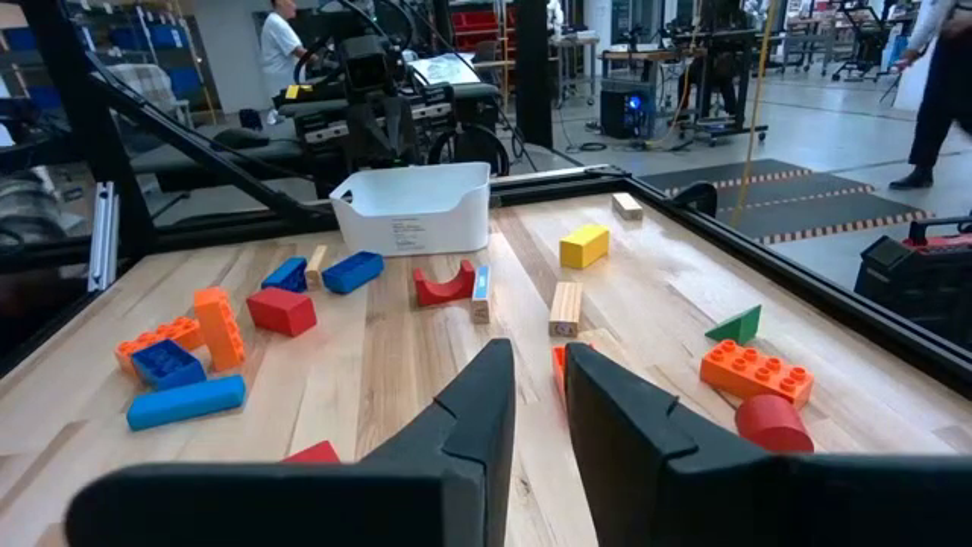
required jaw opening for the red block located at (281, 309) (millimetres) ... 39
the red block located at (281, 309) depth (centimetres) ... 45.0
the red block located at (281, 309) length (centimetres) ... 6.8
